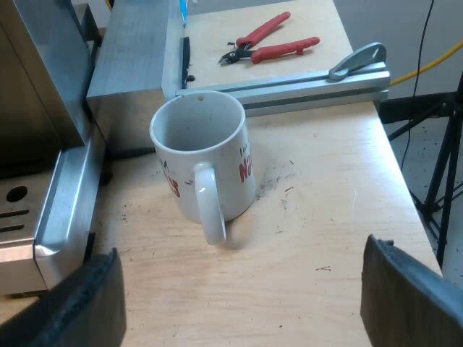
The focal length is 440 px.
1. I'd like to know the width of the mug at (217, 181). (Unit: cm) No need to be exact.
about 8 cm
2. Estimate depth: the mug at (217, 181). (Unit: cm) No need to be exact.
about 37 cm
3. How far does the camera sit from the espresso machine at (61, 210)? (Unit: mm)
about 383 mm
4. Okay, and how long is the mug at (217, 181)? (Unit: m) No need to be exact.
about 0.12 m
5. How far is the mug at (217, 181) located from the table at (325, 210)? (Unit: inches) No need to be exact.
about 4 in
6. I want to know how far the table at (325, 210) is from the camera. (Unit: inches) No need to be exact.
about 16 in
